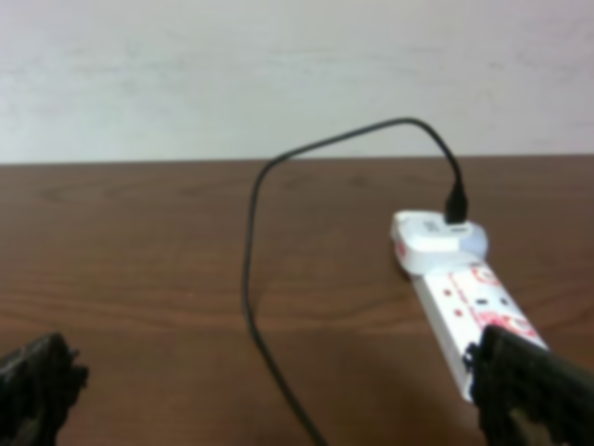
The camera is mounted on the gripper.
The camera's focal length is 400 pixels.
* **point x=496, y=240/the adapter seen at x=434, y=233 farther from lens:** Point x=496, y=240
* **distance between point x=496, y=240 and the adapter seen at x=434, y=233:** 123 millimetres
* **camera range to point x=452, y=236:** 336 millimetres
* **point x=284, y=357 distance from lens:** 296 millimetres
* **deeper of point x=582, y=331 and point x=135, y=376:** Point x=582, y=331
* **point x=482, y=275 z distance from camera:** 338 millimetres
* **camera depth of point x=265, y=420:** 253 millimetres
